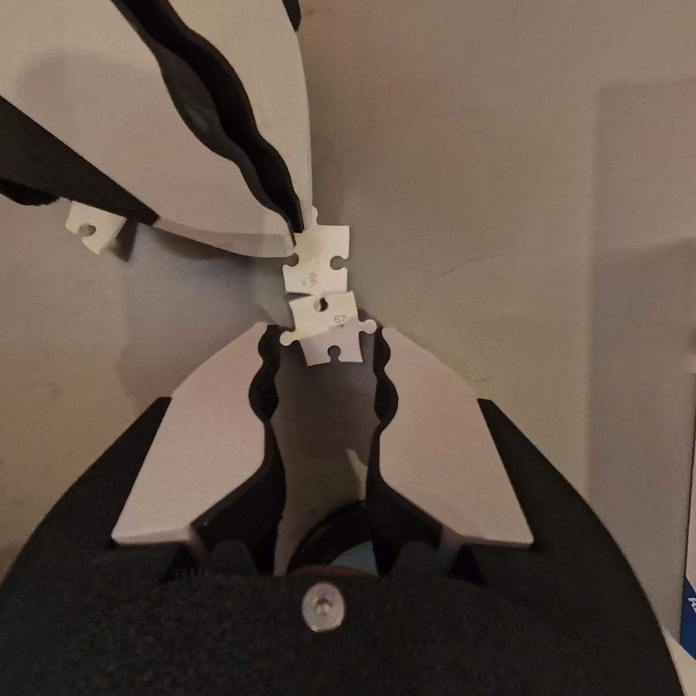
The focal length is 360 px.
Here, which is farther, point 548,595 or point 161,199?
point 161,199

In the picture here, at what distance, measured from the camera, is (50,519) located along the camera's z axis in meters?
0.059

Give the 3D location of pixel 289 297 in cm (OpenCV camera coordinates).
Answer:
(-2.4, -2.0, 14.5)

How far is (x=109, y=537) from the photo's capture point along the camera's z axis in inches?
2.26

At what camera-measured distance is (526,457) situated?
7.8 centimetres

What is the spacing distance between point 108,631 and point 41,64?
0.298 ft

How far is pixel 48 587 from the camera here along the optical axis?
0.165 feet

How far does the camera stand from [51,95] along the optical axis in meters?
0.064

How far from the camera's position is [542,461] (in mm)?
78

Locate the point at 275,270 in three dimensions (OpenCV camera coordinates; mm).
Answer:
(-29, -31, 143)

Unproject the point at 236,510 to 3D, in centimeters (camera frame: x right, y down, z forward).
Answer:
(-2.1, 3.0, 6.4)

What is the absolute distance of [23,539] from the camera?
145 millimetres

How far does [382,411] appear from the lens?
107mm

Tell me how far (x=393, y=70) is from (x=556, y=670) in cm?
17.2

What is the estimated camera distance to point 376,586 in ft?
0.166

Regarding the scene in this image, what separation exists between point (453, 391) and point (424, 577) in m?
0.050

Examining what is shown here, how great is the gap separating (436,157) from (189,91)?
92 millimetres

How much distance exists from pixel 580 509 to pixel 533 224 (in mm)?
118

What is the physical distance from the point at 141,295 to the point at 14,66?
89 millimetres
